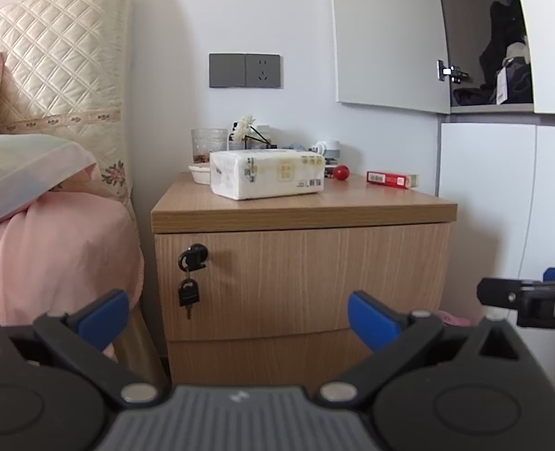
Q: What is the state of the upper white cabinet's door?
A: Open
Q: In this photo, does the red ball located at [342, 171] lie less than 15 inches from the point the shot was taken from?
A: No
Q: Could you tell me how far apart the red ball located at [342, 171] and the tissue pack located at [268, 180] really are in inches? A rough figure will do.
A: Approx. 10 inches
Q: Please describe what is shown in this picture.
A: A gripper faces a wooden nightstand holding several small items, with a bed with pink bedding on the left and white cabinets on the right.
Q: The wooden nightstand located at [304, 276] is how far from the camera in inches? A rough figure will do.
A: Approx. 16 inches
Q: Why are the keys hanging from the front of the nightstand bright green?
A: The keys hanging from the front of the nightstand are not green; they are black.
